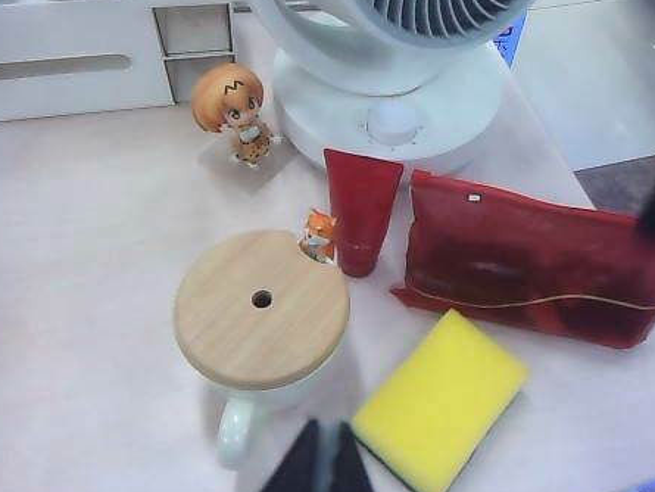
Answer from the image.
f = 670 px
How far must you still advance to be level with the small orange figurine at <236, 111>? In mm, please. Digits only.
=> 402
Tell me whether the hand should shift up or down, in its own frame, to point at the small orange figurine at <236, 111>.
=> down
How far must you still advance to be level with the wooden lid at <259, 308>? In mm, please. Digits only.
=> 242
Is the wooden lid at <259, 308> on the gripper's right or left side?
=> left
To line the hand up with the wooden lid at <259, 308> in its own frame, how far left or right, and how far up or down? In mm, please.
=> 73 to the left, 194 down
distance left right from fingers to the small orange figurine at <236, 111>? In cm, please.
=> 11.5 to the left
